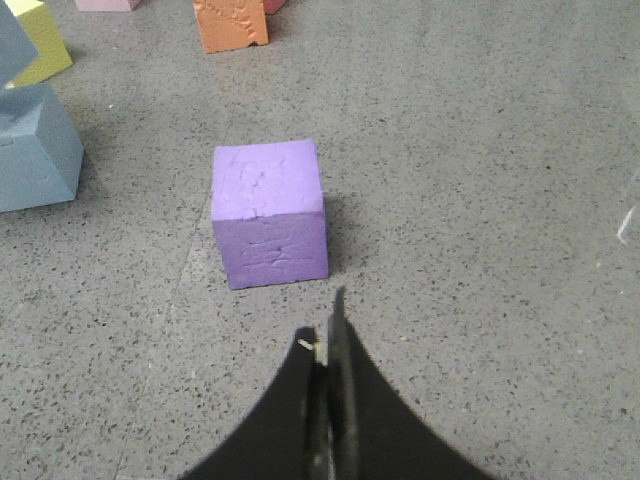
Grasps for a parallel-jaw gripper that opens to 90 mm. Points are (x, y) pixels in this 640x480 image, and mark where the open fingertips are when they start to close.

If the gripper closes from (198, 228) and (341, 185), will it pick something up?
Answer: Yes

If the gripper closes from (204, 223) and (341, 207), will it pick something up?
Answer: Yes

